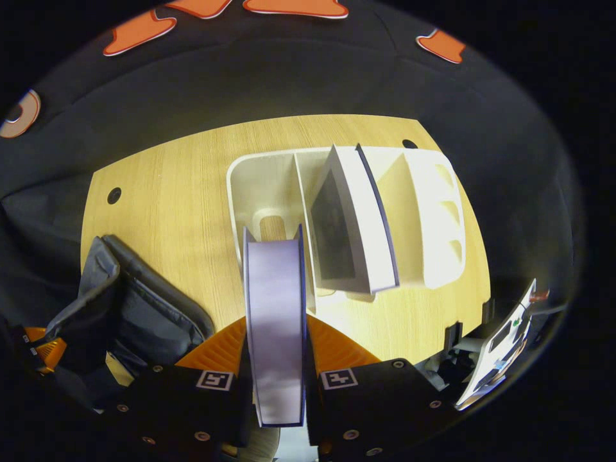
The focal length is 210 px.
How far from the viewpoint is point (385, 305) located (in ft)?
1.22

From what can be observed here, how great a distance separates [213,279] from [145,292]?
13.7cm

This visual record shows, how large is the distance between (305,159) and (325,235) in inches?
4.44

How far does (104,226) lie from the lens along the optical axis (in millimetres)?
331

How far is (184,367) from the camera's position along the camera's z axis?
0.188 ft

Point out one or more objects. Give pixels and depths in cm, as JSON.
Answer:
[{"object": "grey fabric schoolbag", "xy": [133, 317], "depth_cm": 26.6}]

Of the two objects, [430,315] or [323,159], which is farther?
[430,315]

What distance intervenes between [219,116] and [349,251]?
0.46 metres

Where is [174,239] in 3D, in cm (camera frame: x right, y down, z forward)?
(-26.7, 1.9, 35.3)

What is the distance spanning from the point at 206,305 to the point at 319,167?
0.33m

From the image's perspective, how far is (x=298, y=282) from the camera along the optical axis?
11.1cm

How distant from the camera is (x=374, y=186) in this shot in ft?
0.60

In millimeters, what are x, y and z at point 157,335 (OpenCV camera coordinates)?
(-278, 232, 267)

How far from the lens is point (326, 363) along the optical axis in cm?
7.7

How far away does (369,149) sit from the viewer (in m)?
0.25

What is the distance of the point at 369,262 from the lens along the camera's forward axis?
0.16 meters

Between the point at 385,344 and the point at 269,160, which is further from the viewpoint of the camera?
the point at 385,344
